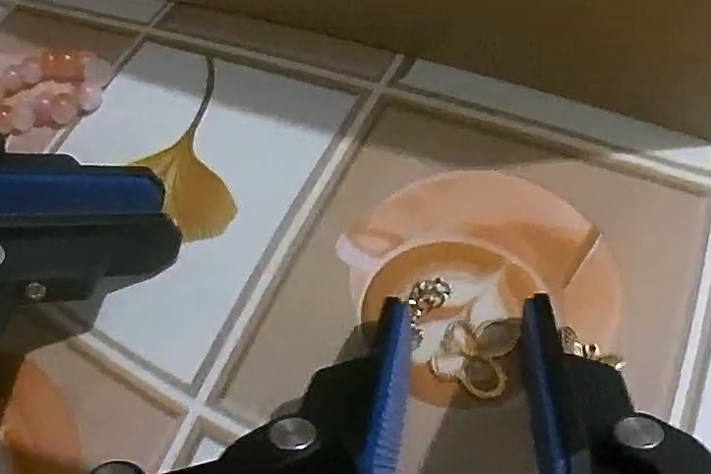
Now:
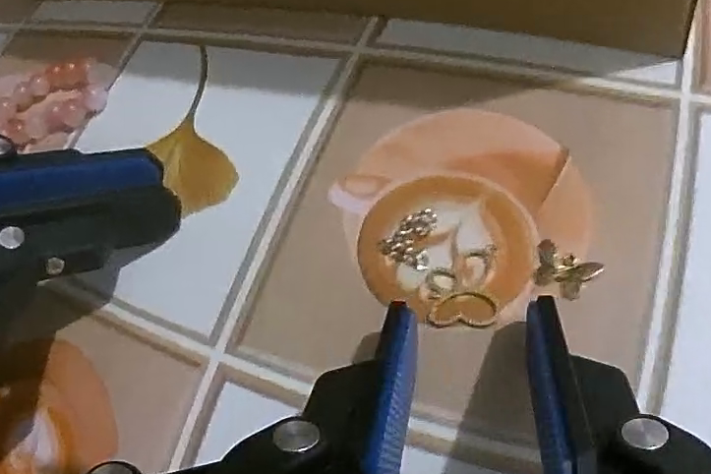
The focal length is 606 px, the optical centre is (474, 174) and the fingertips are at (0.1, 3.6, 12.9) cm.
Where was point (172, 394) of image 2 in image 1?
[147, 441]
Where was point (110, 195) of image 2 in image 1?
[103, 218]
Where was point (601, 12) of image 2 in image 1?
[646, 83]
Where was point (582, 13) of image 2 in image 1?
[626, 81]
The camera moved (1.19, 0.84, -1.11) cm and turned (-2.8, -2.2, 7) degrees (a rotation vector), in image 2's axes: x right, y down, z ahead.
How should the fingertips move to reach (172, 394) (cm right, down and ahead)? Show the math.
In image 1: (147, 441)
Lens distortion: too large to triangulate
Depth ≈ 12.8 cm
Right of the camera ≈ -7.4 cm
Down from the camera ≈ 5.4 cm
Offset = (right, down, depth) - fingertips = (-7.4, 5.4, 12.8) - (0.1, 3.6, 12.9) = (-7.5, 1.8, -0.1) cm
Is that point where the fingertips would close? no
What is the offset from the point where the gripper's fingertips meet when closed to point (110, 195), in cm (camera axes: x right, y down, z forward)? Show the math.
In image 1: (103, 218)
Lens distortion: too large to triangulate
Depth ≈ 13.3 cm
Right of the camera ≈ -9.2 cm
Down from the camera ≈ 0.5 cm
Offset = (right, down, depth) - fingertips = (-9.2, 0.5, 13.3) - (0.1, 3.6, 12.9) = (-9.3, -3.1, 0.4) cm
Is that point where the fingertips would close? no
